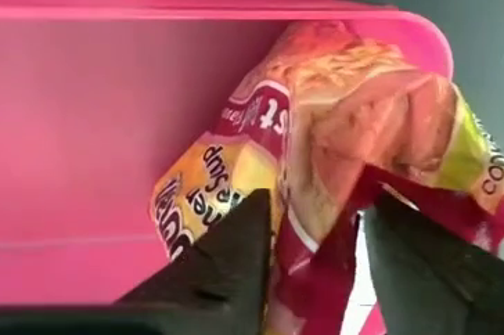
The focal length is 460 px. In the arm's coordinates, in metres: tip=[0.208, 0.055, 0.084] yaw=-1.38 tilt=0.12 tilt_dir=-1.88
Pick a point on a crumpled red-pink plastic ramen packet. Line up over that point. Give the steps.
Crumpled red-pink plastic ramen packet: at (328, 152)
Going straight down, the gripper lands at: (328, 213)
Gap right in the picture ~ -0.002 m
Gap up in the picture ~ 0.020 m
Picture right, in the arm's axes = (cos(yaw), sin(yaw)) = (cos(-1.38), sin(-1.38)) = (0.190, -0.982)
Picture up, in the arm's axes = (-sin(yaw), cos(yaw)) = (0.982, 0.190)
Move = gap right * picture right + gap up * picture up = -0.002 * (0.190, -0.982) + 0.020 * (0.982, 0.190) = (0.019, 0.006) m
Target = tip + move = (0.208, 0.055) + (0.019, 0.006) = (0.227, 0.061) m
Distance to move = sqrt(0.019**2 + 0.006**2) = 0.01992 m
Lined up already (within 0.02 m)? 0.01992 < 0.02, so yes
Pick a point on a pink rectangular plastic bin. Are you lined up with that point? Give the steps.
Pink rectangular plastic bin: at (53, 110)
Going straight down, the gripper lands at: (328, 213)
Gap right in the picture ~ -0.098 m
Gap up in the picture ~ -0.008 m (measured in the arm's xy plane; from this camera angle, the point appears above the landing spot)
Picture right, in the arm's axes = (cos(yaw), sin(yaw)) = (cos(-1.38), sin(-1.38)) = (0.190, -0.982)
Picture up, in the arm's axes = (-sin(yaw), cos(yaw)) = (0.982, 0.190)
Move = gap right * picture right + gap up * picture up = -0.098 * (0.190, -0.982) + (-0.008) * (0.982, 0.190) = (-0.026, 0.095) m
Target = tip + move = (0.208, 0.055) + (-0.026, 0.095) = (0.182, 0.150) m
Distance to move = sqrt((-0.026)**2 + 0.095**2) = 0.098 m
Lined up (within 0.02 m)? 0.098 >= 0.02, so no
